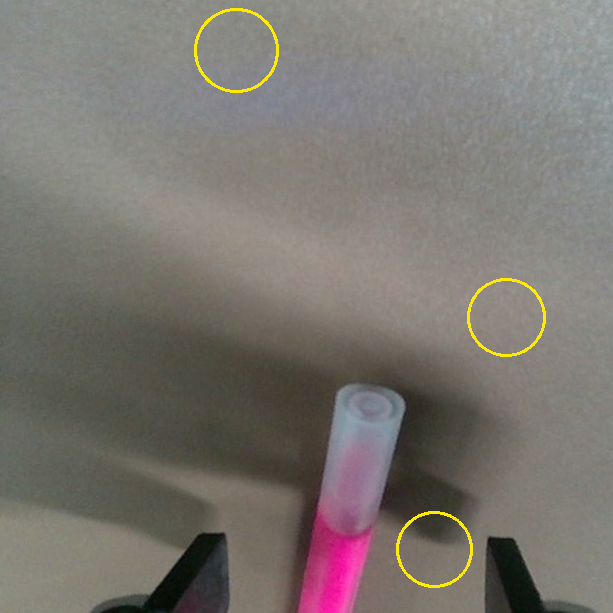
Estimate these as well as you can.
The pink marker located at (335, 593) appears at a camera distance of 6.0 inches.
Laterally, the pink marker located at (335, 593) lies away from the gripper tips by 0.2 inches left.
